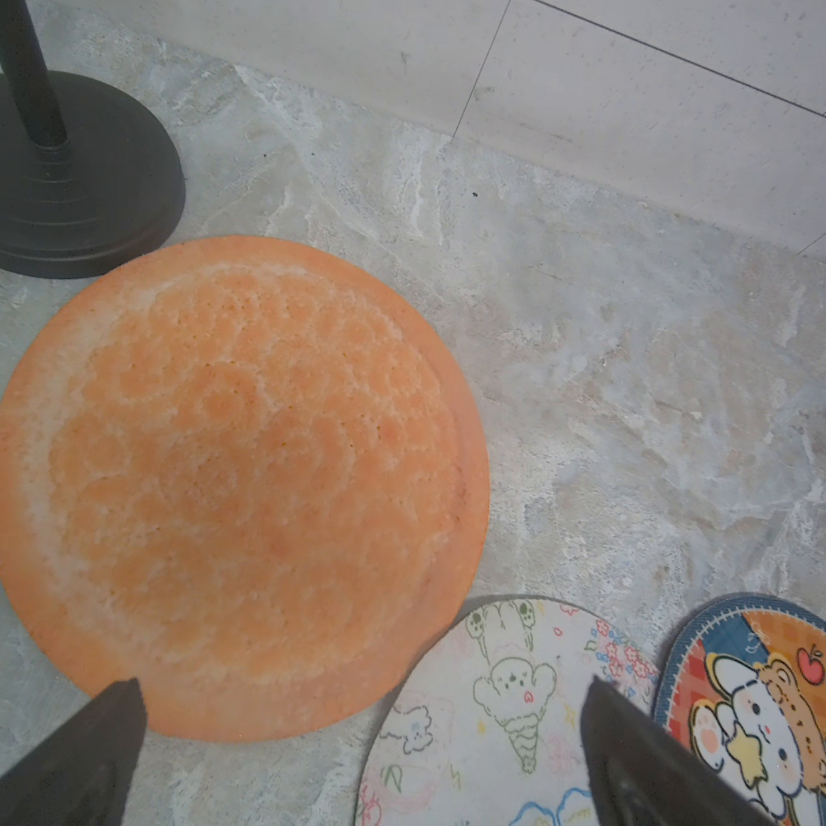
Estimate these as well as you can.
1. How far left/right must the TCP travel to sit in line with the bunny coaster at pixel (x=774, y=698)?
a: 7.7 in left
b: 7.7 in right
b
2. In this picture, how far from the camera is the bunny coaster at pixel (x=774, y=698)?
a: 8.7 in
b: 5.3 in
a
3. The bunny coaster at pixel (x=774, y=698): how far above or below the gripper axis, as the wrist camera sees it?
a: 4.8 in up
b: 4.8 in down
b
